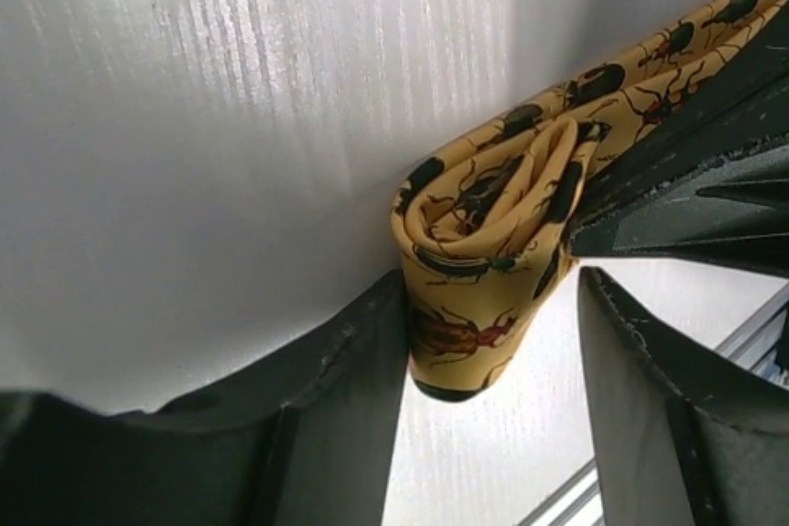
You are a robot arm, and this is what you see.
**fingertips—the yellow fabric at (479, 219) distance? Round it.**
0.02 metres

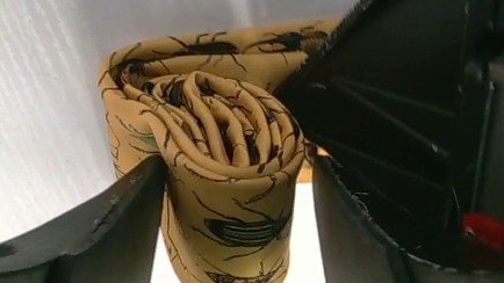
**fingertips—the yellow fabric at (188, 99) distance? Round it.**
0.03 metres

